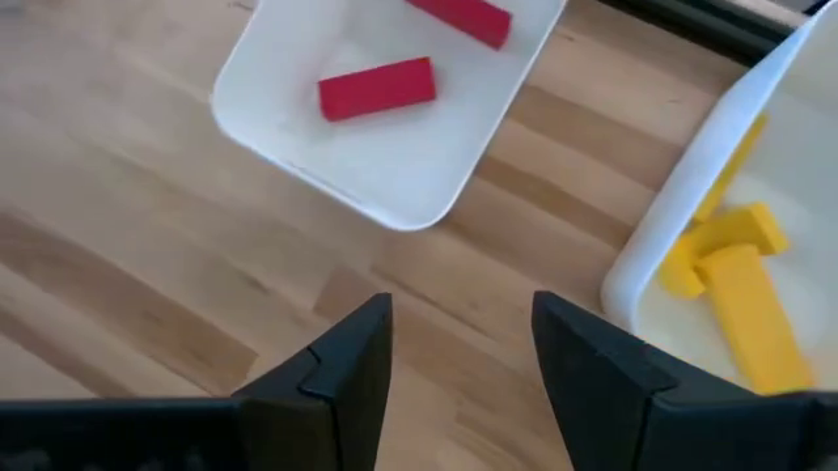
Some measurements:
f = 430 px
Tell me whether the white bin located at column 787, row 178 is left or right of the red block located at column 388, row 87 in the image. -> Right
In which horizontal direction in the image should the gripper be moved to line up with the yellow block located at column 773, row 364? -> Right
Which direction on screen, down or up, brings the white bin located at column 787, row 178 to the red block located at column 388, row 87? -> Up
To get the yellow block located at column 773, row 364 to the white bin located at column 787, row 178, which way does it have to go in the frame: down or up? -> Up
